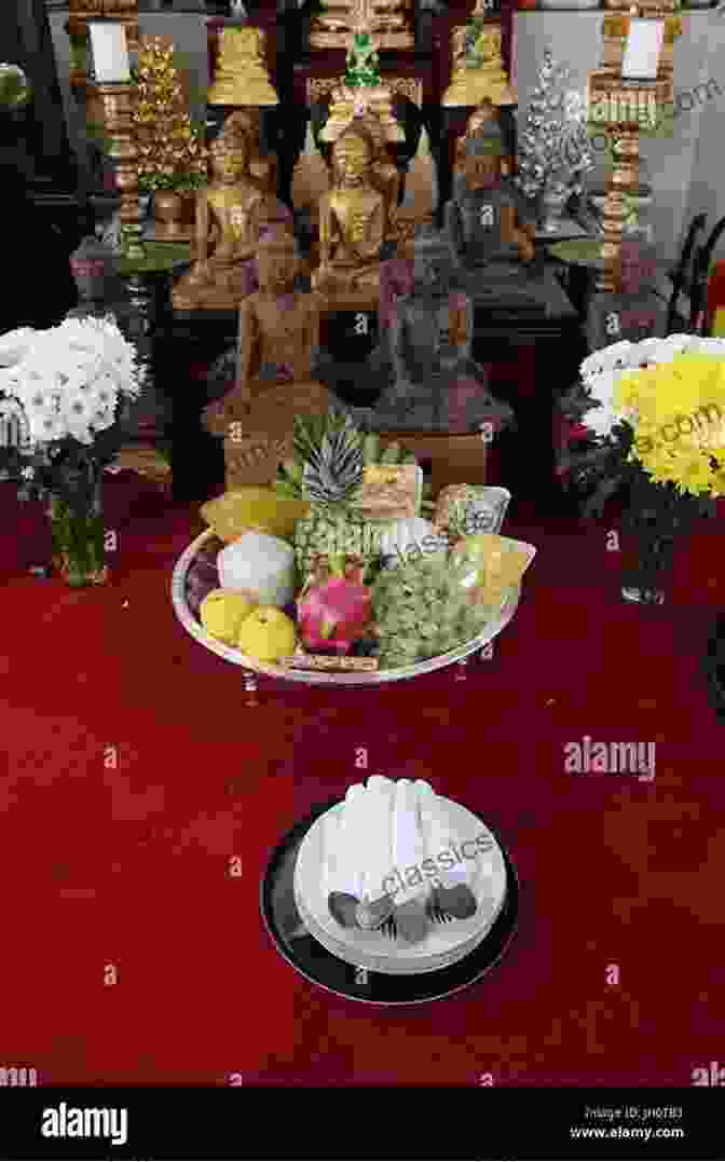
The vector from the pineapple at [332, 492] to the black plate at [365, 980] has a length of 2.3 feet.
From the viewpoint of this photo, the fruit platter at [350, 568] is 6.6 feet away.
From the viewpoint of this photo, the black plate at [365, 980] is 5.4 feet away.
Looking through the camera, the glass flower vase at [653, 540] is about 7.0 feet away.
Of the pineapple at [332, 492] and the golden buddha statue at [270, 367], the one nearer the lens is the pineapple.
The depth at the silver fruit tray at [320, 675] is 6.3 feet.
The distance between the lens and the surface at [180, 516] is 8.1 feet.
